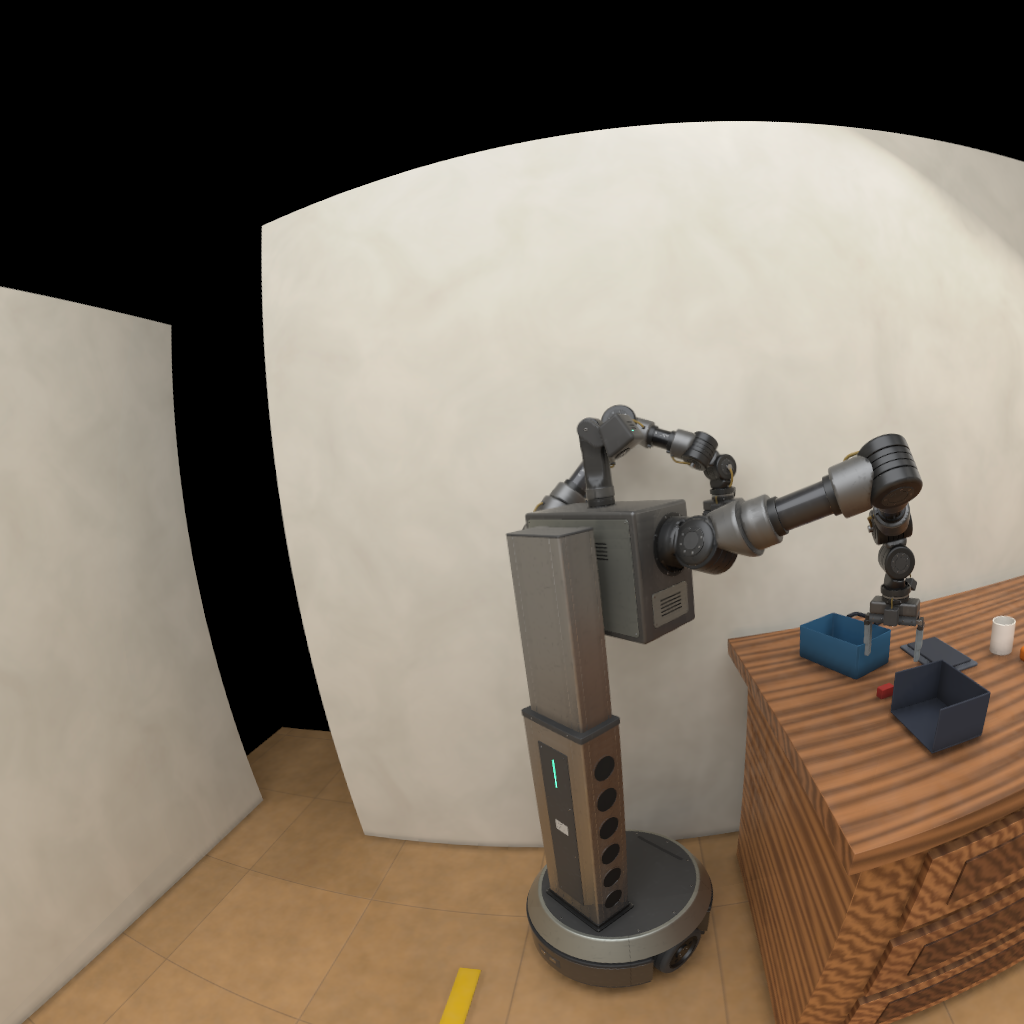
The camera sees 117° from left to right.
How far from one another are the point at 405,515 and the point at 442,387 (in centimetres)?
43.2

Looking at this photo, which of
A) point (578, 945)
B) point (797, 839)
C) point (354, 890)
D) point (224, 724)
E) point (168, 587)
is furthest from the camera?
point (224, 724)

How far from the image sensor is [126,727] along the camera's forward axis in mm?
1422

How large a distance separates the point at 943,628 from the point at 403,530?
172.3 centimetres

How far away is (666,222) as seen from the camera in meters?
1.371

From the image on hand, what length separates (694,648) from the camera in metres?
1.498

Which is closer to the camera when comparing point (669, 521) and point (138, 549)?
point (669, 521)

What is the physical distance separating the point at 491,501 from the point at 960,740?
4.565ft

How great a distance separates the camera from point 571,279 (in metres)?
1.449

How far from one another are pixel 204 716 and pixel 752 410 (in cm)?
250.3

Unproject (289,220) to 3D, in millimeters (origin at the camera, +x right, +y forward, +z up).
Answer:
(-865, 1599, 1134)

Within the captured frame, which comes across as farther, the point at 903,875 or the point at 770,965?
the point at 770,965

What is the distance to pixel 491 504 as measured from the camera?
1569 millimetres

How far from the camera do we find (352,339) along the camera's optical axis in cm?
159.8

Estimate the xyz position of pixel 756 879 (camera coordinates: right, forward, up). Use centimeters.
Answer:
(74.0, 111.2, -111.3)

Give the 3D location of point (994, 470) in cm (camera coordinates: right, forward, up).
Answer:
(174.5, 122.2, 15.0)

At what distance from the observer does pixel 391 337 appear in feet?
5.158

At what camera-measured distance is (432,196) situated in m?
1.495

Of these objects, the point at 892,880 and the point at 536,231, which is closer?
the point at 892,880

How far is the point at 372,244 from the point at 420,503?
0.934 metres

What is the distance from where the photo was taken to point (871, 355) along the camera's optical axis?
1.290m

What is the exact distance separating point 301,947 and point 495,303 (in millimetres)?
2268

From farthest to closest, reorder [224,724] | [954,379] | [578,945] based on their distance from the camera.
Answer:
[224,724] > [954,379] > [578,945]
